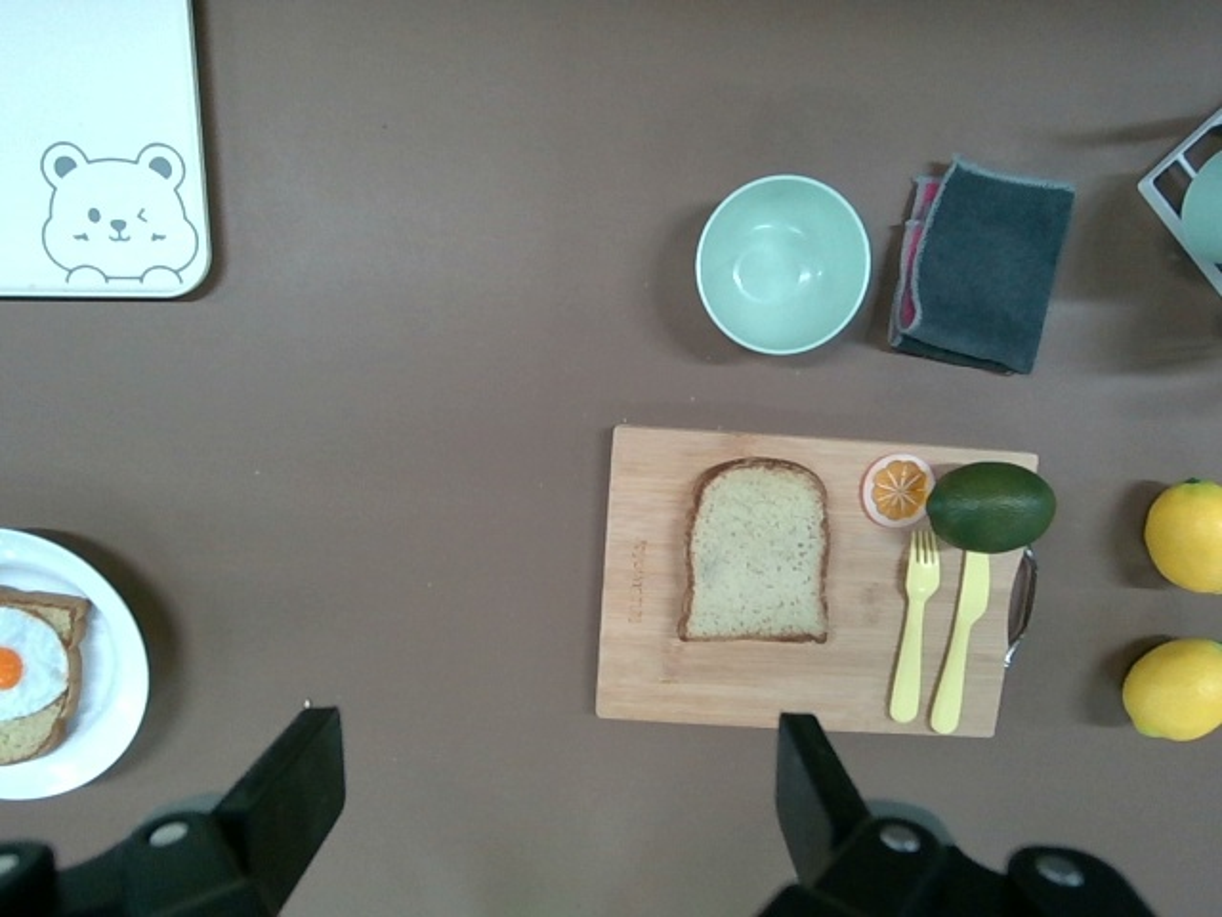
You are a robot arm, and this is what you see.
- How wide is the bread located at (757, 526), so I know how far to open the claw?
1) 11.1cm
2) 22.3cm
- 1
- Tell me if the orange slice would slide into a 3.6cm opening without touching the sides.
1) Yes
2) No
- 2
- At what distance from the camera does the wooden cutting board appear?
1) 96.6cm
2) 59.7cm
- 2
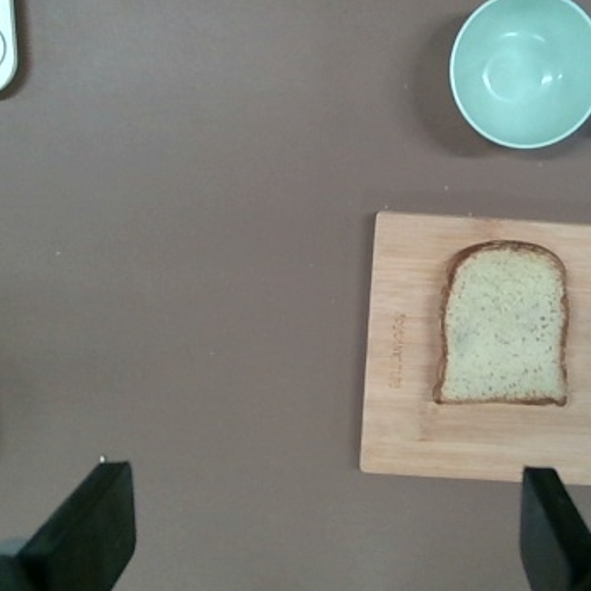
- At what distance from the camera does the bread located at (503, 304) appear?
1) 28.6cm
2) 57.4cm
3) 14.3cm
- 2
